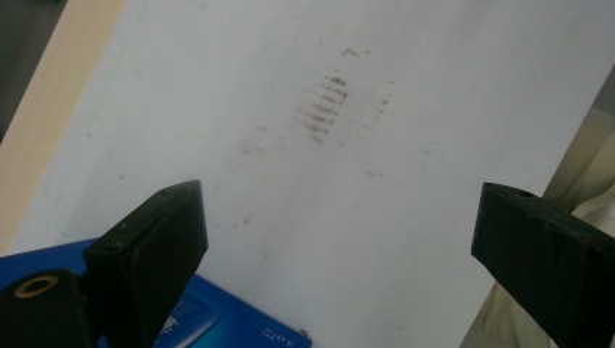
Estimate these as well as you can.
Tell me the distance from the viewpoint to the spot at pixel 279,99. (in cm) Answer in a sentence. The depth at the spot at pixel 279,99 is 33.7cm.
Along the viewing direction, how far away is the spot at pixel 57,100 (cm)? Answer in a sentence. The camera is separated from the spot at pixel 57,100 by 36.4cm.
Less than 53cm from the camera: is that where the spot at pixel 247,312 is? yes
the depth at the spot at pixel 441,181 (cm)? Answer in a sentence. The z-distance from the camera to the spot at pixel 441,181 is 32.4cm.
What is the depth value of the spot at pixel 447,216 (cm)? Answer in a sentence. In camera coordinates, the spot at pixel 447,216 has a depth of 32.4cm.
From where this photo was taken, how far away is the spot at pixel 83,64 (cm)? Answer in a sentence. The estimated depth of the spot at pixel 83,64 from the camera is 36.1cm.
